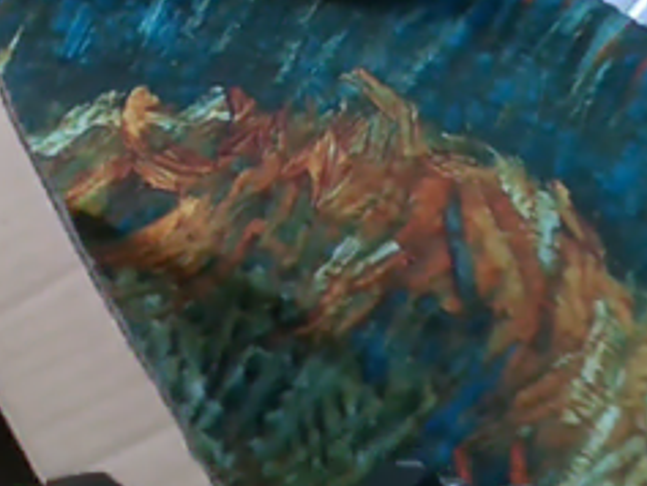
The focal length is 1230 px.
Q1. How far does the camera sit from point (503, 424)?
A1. 19.1 in.

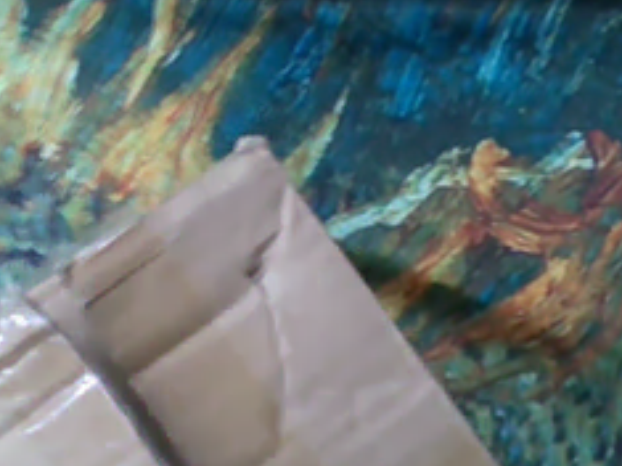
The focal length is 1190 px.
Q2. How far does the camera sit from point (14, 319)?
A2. 9.7 in.

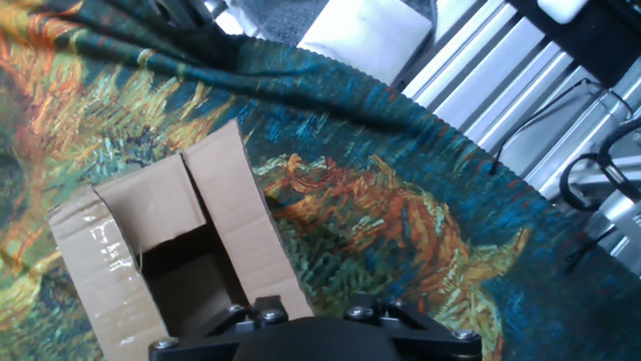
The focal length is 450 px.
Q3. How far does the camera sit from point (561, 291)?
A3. 18.6 in.

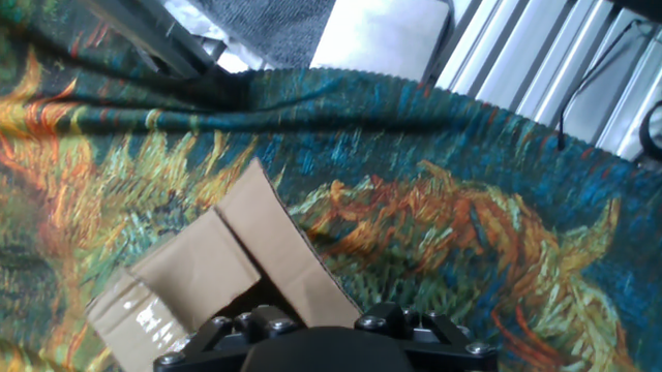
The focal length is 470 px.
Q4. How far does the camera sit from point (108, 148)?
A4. 18.1 in.

